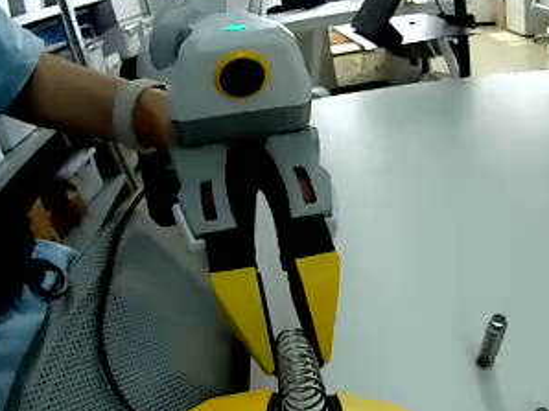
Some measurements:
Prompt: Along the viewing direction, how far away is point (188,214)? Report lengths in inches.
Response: 7.4 in or so.

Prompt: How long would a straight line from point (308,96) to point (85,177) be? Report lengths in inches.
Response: 77.3 in

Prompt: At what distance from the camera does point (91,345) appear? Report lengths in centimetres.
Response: Looks like 24.5 cm.

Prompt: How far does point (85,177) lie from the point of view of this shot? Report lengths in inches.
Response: It's roughly 74.2 in from the lens.

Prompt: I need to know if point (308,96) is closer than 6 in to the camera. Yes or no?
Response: No

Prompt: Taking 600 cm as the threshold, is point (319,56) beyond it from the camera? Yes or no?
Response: No

